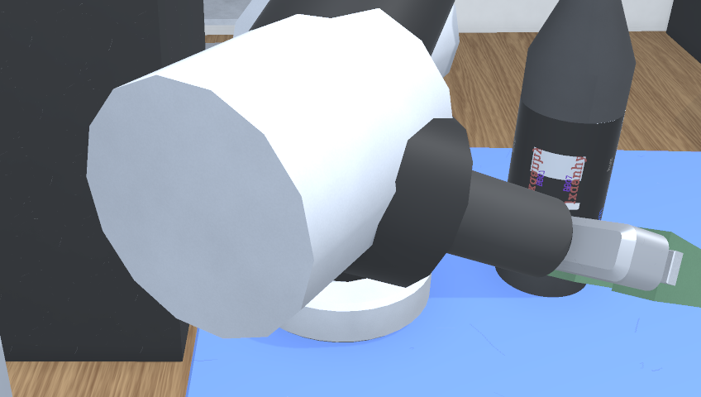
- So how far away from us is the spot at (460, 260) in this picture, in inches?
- 27.8 inches
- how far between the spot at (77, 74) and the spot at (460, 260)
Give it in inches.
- 30.0 inches
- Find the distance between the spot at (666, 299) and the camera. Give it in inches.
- 16.1 inches
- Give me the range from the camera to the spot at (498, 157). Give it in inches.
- 34.5 inches
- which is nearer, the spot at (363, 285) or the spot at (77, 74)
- the spot at (363, 285)
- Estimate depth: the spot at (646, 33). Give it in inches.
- 129.6 inches
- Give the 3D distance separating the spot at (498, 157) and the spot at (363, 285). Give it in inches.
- 12.7 inches
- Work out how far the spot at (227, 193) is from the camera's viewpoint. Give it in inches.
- 11.9 inches
